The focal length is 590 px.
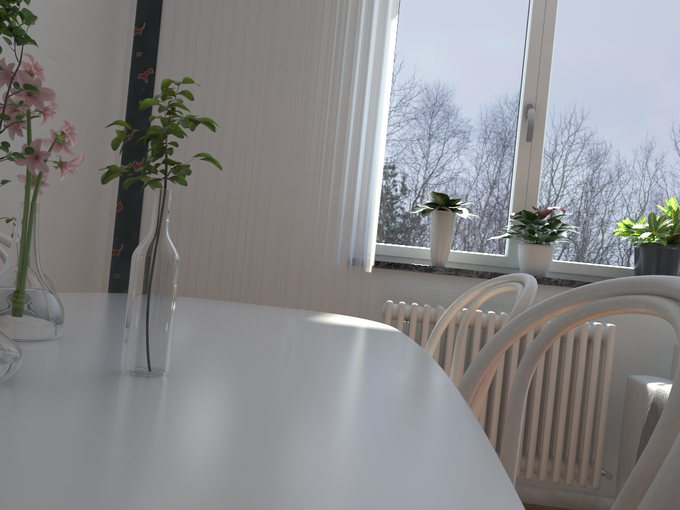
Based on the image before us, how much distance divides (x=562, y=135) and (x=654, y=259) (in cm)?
69

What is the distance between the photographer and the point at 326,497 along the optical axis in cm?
32

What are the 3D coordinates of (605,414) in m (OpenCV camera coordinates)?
(1.00, 0.56, 2.20)

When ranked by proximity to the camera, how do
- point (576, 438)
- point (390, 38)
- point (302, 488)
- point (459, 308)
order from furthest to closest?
point (390, 38) → point (576, 438) → point (459, 308) → point (302, 488)

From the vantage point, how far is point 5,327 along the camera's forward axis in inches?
26.6

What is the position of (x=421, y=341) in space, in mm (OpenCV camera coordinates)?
(315, 296, 2283)

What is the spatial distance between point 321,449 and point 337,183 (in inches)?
82.9

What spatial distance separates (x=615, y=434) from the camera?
2.41 m

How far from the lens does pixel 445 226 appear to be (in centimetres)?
249

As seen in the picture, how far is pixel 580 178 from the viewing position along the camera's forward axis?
2685 millimetres

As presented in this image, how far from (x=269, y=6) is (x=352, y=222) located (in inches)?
38.8

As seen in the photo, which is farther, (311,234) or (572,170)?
(572,170)

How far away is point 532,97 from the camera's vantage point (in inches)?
105

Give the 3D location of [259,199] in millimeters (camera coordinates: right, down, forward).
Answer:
(-342, -278, 2492)

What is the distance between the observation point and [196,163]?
8.32 ft

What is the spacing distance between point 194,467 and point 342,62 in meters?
2.35

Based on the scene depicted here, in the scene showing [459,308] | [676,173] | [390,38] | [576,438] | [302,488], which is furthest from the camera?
[676,173]

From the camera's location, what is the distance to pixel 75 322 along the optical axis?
90cm

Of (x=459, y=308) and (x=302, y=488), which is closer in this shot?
(x=302, y=488)

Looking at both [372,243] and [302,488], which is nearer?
[302,488]

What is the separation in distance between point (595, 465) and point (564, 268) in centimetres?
86

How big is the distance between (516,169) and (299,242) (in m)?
1.05

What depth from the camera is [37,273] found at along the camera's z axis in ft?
2.37
